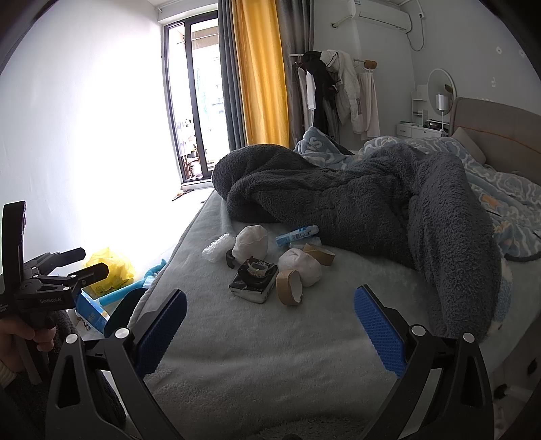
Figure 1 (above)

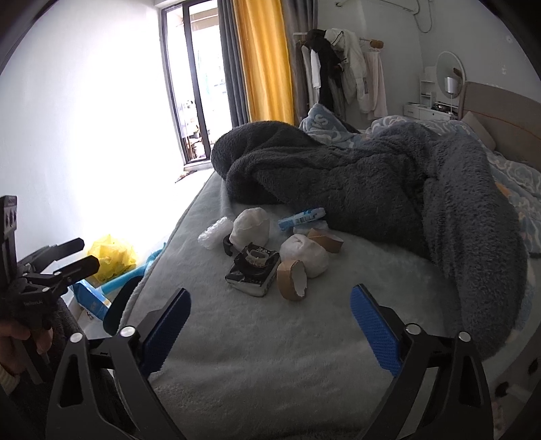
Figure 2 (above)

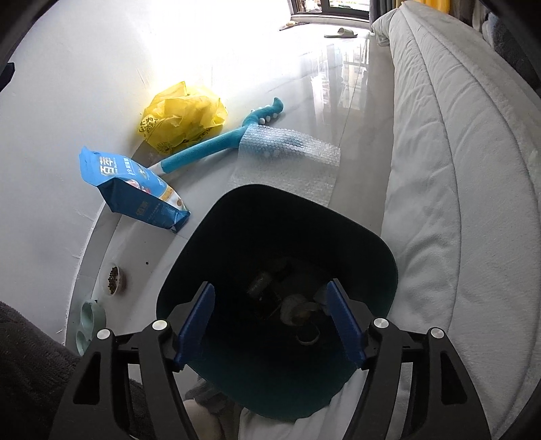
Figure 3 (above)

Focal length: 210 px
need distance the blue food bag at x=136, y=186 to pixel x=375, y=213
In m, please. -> 0.575m
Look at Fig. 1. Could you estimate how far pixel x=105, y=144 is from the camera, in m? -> 1.022m
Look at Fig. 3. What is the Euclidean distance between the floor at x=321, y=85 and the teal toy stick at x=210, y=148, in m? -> 0.533m
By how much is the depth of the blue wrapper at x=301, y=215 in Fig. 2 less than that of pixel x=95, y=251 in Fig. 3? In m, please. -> 0.270m
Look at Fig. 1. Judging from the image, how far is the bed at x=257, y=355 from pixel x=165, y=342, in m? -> 0.159m
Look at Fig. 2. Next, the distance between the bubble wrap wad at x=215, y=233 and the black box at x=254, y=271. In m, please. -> 0.112m
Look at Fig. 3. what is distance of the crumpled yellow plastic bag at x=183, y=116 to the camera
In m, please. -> 0.596m
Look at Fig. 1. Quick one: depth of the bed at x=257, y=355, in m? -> 0.203m
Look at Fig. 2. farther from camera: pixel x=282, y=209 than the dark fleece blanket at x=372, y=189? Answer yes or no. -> yes
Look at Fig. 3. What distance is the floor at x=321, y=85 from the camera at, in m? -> 0.695m
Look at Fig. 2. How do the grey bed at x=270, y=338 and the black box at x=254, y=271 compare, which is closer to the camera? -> the grey bed
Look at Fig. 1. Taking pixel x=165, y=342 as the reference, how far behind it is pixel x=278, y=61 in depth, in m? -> 1.474m
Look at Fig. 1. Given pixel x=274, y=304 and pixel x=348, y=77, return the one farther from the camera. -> pixel x=348, y=77
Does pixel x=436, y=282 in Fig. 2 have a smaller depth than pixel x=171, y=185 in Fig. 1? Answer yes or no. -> yes
